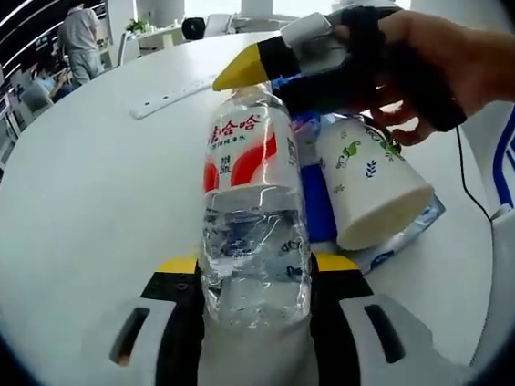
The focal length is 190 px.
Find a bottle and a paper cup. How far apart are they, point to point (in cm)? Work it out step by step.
Bottle: at (253, 259), depth ≈ 8.0 cm
Paper cup: at (376, 192), depth ≈ 7.8 cm
Gap in the image plane ≈ 6.6 cm
Depth gap = 8.0 - 7.8 = 0.2 cm
Total distance = sqrt(gap in the image plane^2 + depth gap^2) = sqrt(6.6^2 + 0.2^2) = 6.6 cm
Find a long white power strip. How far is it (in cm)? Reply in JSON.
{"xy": [154, 102], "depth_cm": 27.9}
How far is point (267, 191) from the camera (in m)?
0.093
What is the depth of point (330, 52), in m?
0.100
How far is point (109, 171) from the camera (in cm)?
17.8
